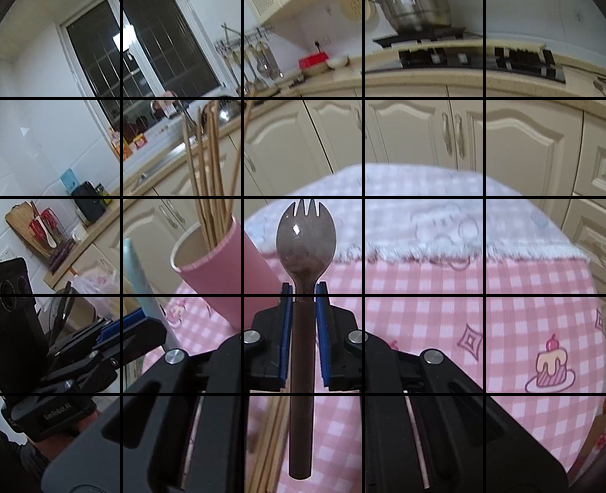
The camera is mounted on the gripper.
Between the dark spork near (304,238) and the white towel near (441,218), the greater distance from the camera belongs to the white towel.
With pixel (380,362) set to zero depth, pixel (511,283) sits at 10.1 cm.
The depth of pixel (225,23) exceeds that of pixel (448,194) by 81.5 cm.
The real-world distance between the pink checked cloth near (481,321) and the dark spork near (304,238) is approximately 17.2 cm.
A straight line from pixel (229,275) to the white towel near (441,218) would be 24.0 cm long.
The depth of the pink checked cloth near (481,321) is 16.4 cm.
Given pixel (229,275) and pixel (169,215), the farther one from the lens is pixel (169,215).
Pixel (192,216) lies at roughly 109.8 cm from the camera.
